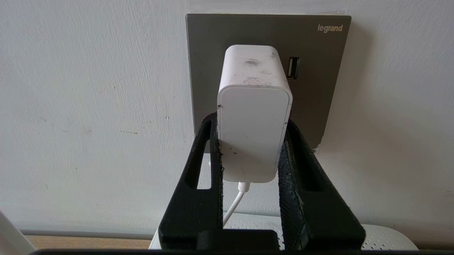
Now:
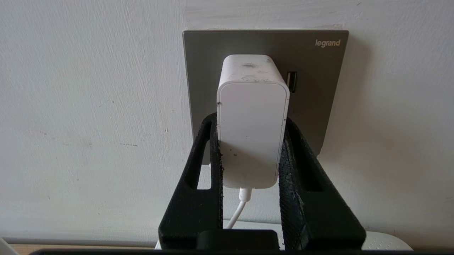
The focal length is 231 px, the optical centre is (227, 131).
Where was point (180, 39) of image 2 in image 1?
[183, 23]
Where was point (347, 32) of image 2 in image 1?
[349, 17]
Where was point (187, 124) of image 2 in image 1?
[188, 111]
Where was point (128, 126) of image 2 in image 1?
[128, 113]
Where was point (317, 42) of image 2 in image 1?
[319, 27]
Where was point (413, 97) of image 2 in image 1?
[415, 87]
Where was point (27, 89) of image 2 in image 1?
[28, 73]
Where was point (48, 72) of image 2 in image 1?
[50, 55]
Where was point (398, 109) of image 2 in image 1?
[399, 99]
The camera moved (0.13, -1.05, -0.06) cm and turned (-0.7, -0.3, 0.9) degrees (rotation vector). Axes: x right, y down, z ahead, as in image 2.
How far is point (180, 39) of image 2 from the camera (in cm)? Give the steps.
In image 1: (183, 23)
Lens distortion: small
With the camera's turn undone = (183, 23) rotated by (0.7, 0.3, -0.9) degrees = (182, 20)
Shift in y = 20 - 39 = -19 px
Pixels from centre = 20 - 131 = -111 px
Depth = (focal length * move down - pixels from centre * move ahead) / shift = (231 * (-1.05) - (-111) * (-0.06)) / (-19) = (-242.55 - 6.66) / (-19) = -249.21 / (-19) = 13.1 cm
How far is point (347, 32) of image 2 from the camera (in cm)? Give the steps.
In image 1: (349, 17)
Lens distortion: small
With the camera's turn undone = (349, 17) rotated by (0.7, 0.3, -0.9) degrees = (349, 11)
Shift in y = 11 - 32 = -21 px
Pixels from centre = 11 - 131 = -120 px
Depth = (focal length * move down - pixels from centre * move ahead) / shift = (231 * (-1.05) - (-120) * (-0.06)) / (-21) = (-242.55 - 7.2) / (-21) = -249.75 / (-21) = 11.9 cm
